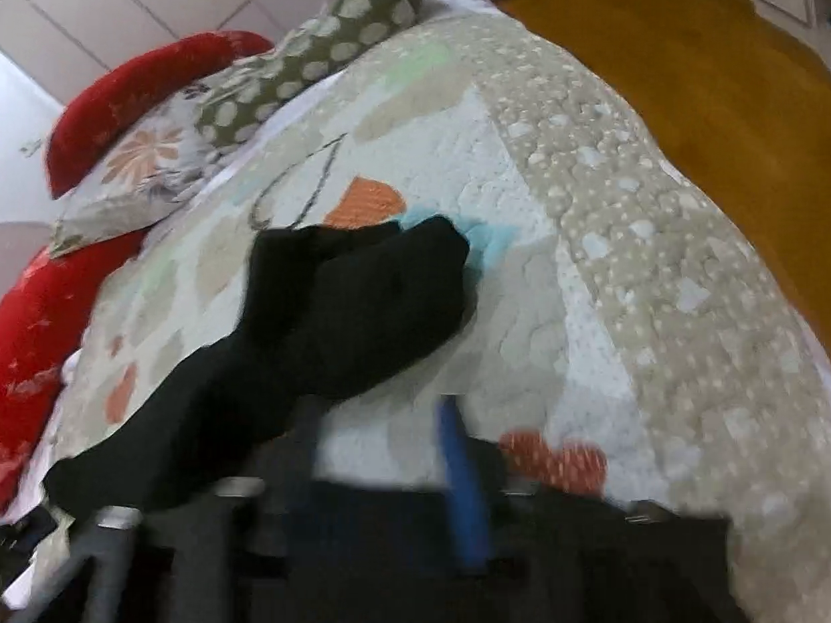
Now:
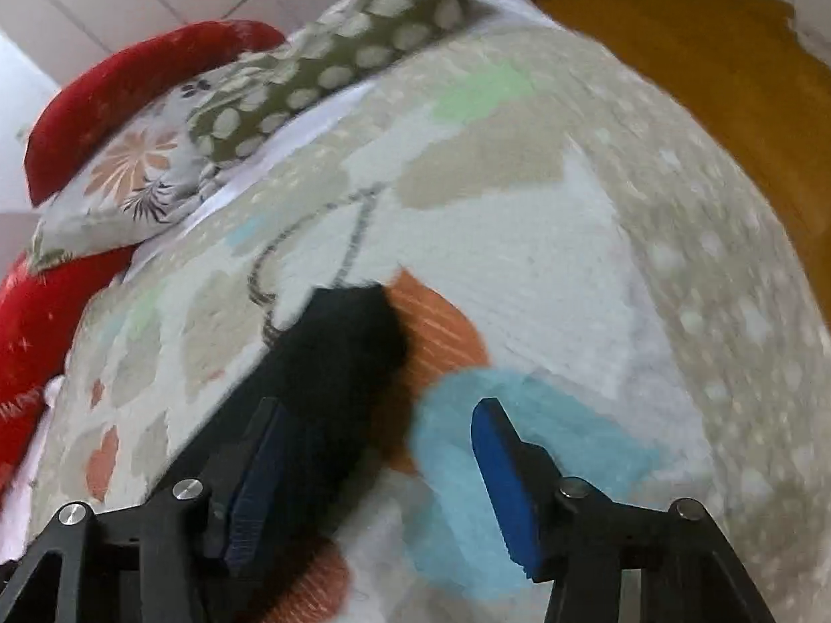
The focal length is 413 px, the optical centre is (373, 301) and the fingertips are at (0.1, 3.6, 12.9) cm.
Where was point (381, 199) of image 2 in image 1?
[344, 142]
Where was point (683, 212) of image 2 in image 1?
[540, 106]
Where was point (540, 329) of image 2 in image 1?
[437, 181]
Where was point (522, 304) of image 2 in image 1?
[429, 172]
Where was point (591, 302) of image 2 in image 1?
[469, 161]
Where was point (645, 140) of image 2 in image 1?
[526, 73]
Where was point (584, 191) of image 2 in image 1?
[472, 106]
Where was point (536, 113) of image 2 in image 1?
[453, 70]
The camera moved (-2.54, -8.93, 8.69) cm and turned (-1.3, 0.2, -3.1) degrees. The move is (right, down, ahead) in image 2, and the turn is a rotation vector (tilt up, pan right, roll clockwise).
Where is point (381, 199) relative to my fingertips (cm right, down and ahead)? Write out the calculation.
Match in image 1: (344, 142)
Lens distortion: too large to triangulate
Depth ≈ 27.7 cm
Right of the camera ≈ 0.6 cm
Down from the camera ≈ -7.0 cm
Offset = (right, down, depth) − fingertips = (0.6, -7.0, 27.7) − (0.1, 3.6, 12.9) = (0.5, -10.6, 14.8) cm
Between the fingers? no
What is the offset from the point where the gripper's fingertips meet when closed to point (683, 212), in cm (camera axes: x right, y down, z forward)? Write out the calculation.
Match in image 1: (540, 106)
Lens distortion: too large to triangulate
Depth ≈ 15.4 cm
Right of the camera ≈ 14.9 cm
Down from the camera ≈ -4.3 cm
Offset = (right, down, depth) − fingertips = (14.9, -4.3, 15.4) − (0.1, 3.6, 12.9) = (14.8, -7.9, 2.5) cm
Between the fingers? no
